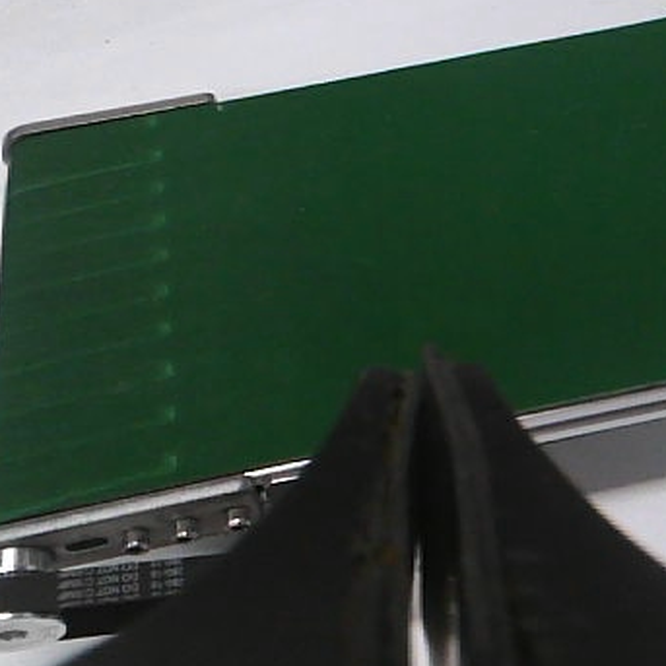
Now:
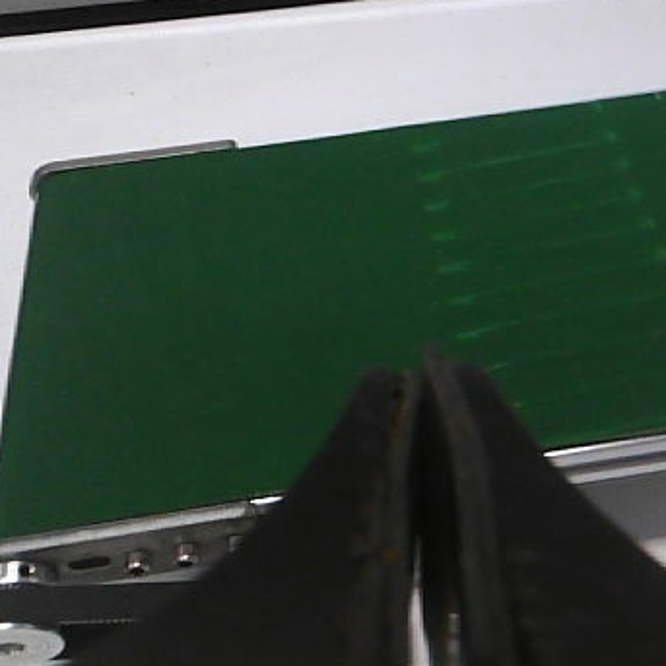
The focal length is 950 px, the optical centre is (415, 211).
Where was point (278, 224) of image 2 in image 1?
[263, 182]
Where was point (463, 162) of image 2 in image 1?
[452, 108]
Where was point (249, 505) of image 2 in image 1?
[245, 478]
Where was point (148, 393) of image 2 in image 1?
[136, 366]
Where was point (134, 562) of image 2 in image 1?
[133, 540]
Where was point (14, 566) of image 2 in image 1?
[10, 553]
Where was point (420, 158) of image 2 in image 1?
[408, 106]
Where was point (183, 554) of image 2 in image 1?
[181, 530]
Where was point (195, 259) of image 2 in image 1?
[178, 222]
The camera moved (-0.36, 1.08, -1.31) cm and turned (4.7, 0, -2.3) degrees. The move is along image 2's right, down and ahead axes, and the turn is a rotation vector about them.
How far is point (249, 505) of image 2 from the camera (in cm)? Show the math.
In image 1: (245, 478)
Lens distortion: small
Without the rotation = (245, 478) rotated by (-4.7, 0, 2.3) degrees = (228, 557)
Disparity in y = 557 - 505 = 52 px
Pixels from centre = 557 - 211 = 346 px
Depth = (focal length * move down - pixels from centre * move ahead) / disparity = (950 * 1.08 - 346 * (-1.31)) / 52 = (1026 - (-453.26)) / 52 = 1479.26 / 52 = 28.4 cm
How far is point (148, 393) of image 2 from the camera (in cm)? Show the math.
In image 1: (136, 366)
Lens distortion: small
Without the rotation = (136, 366) rotated by (-4.7, 0, 2.3) degrees = (124, 436)
Disparity in y = 436 - 393 = 43 px
Pixels from centre = 436 - 211 = 225 px
Depth = (focal length * move down - pixels from centre * move ahead) / disparity = (950 * 1.08 - 225 * (-1.31)) / 43 = (1026 - (-294.75)) / 43 = 1320.75 / 43 = 30.7 cm
